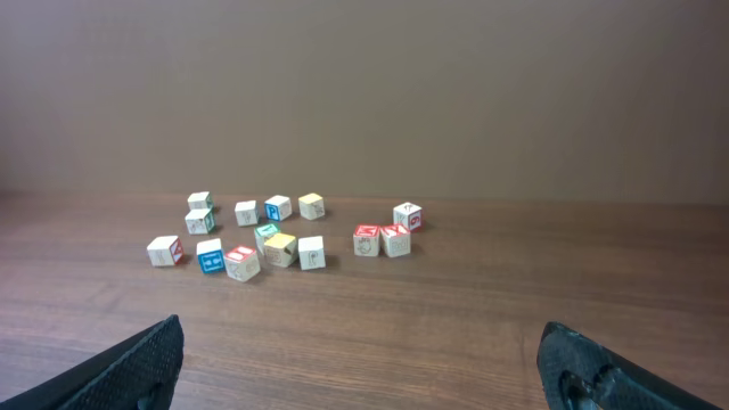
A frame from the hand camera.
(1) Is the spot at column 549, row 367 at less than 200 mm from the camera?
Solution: yes
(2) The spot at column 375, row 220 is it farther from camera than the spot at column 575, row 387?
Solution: yes
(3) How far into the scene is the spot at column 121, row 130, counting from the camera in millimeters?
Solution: about 702 mm
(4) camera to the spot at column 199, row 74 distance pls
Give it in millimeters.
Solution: about 621 mm
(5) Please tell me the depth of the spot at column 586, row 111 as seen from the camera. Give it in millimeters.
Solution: about 526 mm
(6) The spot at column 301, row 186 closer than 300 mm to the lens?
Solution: no
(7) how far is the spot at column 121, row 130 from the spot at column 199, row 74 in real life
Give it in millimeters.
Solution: about 218 mm
